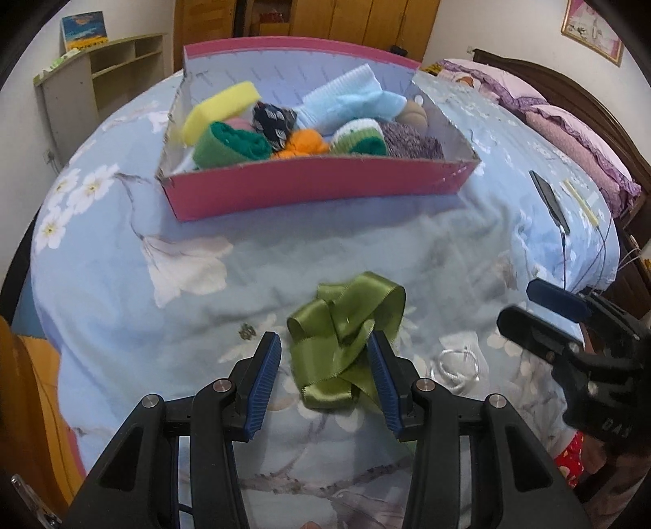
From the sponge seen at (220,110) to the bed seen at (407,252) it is 188mm.
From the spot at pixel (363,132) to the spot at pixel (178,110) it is 163mm.
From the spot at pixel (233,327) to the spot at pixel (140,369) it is 65mm.
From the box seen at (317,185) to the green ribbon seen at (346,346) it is 111mm.
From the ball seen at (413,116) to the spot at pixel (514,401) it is 300mm.
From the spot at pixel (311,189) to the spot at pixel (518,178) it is 392mm.
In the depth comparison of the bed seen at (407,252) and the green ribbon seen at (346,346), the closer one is the green ribbon.
